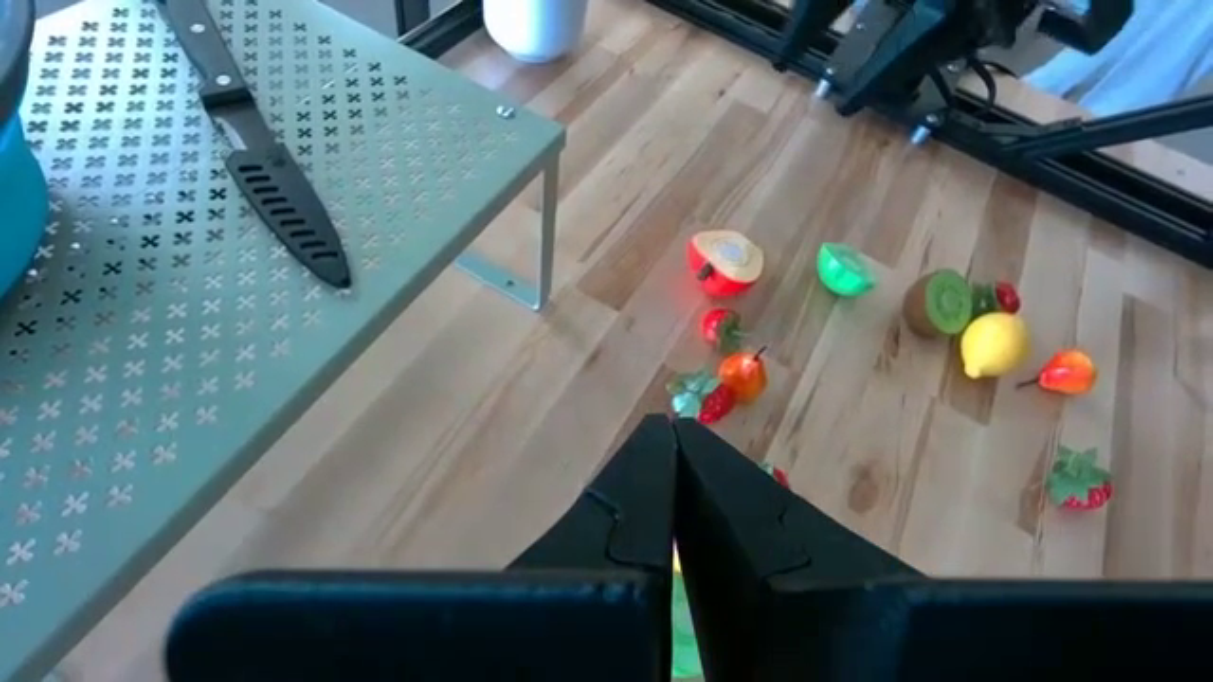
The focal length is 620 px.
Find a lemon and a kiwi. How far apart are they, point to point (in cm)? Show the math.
Lemon: pixel (995, 334), depth: about 42.8 cm
Kiwi: pixel (937, 305), depth: about 44.4 cm
Difference in the image plane: about 4.0 cm
Depth difference = 44.4 - 42.8 = 1.6 cm
Total distance = sqrt(difference in the image plane^2 + depth difference^2) = sqrt(4.0^2 + 1.6^2) = 4.3 cm
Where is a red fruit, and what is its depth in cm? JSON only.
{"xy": [723, 398], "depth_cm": 38.6}
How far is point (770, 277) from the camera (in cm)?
47.5
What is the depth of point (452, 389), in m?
0.38
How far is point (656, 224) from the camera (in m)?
0.48
